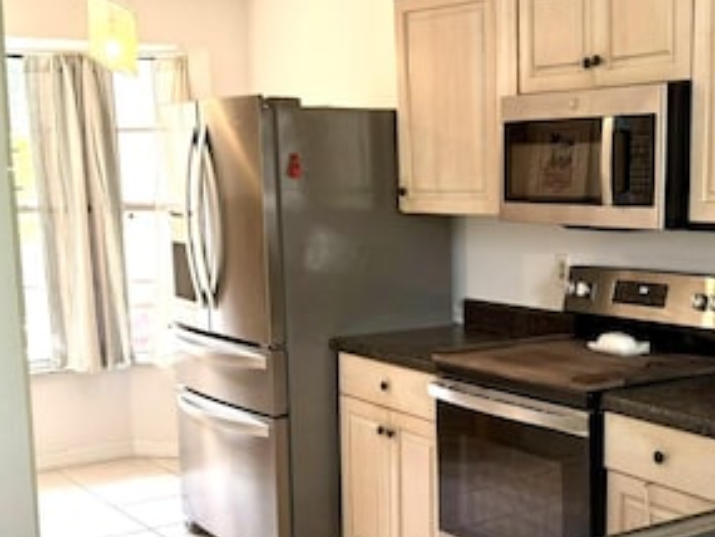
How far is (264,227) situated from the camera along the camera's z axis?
402 cm

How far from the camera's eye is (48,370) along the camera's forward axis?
585cm

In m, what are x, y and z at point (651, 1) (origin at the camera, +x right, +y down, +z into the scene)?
(0.81, -0.74, 3.11)

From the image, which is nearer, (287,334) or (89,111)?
(287,334)

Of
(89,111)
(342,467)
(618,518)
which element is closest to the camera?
(618,518)

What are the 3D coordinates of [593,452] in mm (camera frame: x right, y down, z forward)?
(620, 485, 2907)

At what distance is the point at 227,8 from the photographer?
5.84 meters

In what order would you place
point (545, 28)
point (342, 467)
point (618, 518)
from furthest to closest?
1. point (342, 467)
2. point (545, 28)
3. point (618, 518)

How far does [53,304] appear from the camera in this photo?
5765mm

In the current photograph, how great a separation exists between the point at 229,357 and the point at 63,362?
5.98 ft

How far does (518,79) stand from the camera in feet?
11.9

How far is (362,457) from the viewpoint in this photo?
13.3ft

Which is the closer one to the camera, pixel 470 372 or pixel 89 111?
pixel 470 372

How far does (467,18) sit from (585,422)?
1.55m

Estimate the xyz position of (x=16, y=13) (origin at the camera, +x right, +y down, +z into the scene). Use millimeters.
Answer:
(-1487, -1115, 5370)

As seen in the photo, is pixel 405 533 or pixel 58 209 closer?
pixel 405 533

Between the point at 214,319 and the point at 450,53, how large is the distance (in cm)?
133

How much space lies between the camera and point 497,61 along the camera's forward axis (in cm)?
371

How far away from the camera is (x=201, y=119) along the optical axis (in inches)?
170

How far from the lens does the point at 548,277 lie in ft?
13.2

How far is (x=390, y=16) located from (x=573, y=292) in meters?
1.58

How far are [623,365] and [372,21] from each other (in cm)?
222

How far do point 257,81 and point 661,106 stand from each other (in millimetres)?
3207
